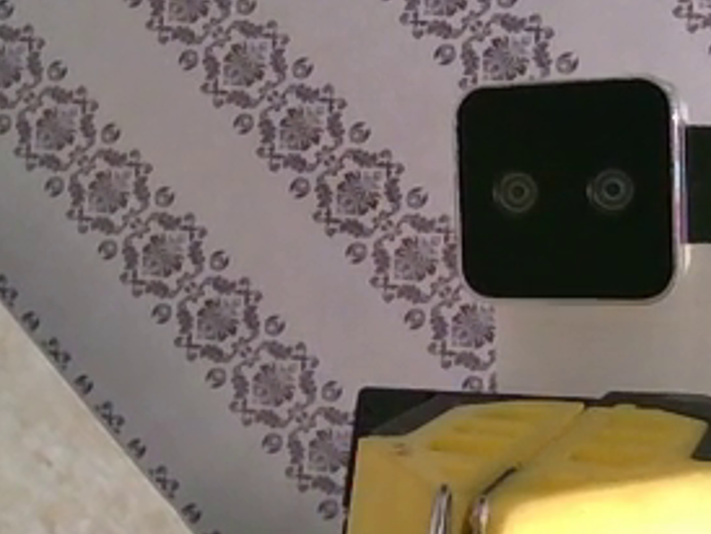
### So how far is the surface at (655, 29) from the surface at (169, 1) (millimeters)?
333

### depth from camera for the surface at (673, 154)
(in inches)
7.3

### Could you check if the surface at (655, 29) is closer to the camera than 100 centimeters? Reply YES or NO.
YES.

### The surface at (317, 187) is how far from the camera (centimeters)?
70.5

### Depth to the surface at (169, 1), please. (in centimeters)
71.7

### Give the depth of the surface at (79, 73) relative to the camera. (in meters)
0.732

